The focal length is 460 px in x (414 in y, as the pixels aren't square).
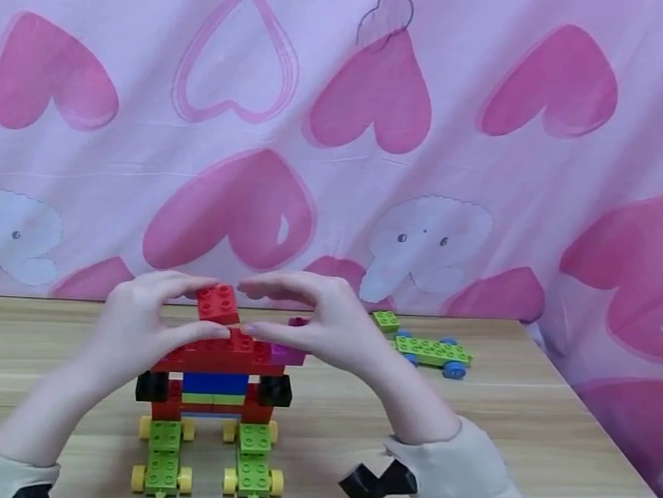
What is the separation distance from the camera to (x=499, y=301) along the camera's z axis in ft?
2.713

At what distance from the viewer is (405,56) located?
578 millimetres

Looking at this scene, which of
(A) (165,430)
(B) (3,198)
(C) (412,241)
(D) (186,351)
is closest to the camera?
(D) (186,351)

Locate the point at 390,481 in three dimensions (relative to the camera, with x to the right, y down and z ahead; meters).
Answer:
(0.043, 0.196, 0.367)

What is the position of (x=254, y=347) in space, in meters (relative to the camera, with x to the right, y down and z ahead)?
(-0.069, 0.099, 0.417)

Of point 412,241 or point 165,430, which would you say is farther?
point 412,241

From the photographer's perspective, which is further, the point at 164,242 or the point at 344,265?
the point at 344,265

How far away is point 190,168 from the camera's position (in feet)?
1.900

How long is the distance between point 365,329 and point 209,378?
170 mm

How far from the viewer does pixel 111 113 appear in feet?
1.667

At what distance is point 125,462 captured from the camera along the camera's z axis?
470 millimetres

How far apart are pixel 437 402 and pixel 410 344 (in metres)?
0.337

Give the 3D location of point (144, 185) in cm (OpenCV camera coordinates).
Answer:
(-24.3, -9.4, 57.9)

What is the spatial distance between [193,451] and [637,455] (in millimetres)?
566

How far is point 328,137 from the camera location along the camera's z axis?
1.982ft

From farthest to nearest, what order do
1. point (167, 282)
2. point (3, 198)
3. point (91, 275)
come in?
point (91, 275) > point (3, 198) > point (167, 282)

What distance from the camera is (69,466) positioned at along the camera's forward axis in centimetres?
44.1

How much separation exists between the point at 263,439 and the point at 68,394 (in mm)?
243

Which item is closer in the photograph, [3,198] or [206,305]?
[206,305]

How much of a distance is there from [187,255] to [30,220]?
22.3 centimetres

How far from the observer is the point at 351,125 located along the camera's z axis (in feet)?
1.986

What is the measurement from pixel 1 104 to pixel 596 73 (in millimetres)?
694

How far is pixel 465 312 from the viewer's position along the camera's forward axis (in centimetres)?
82.3
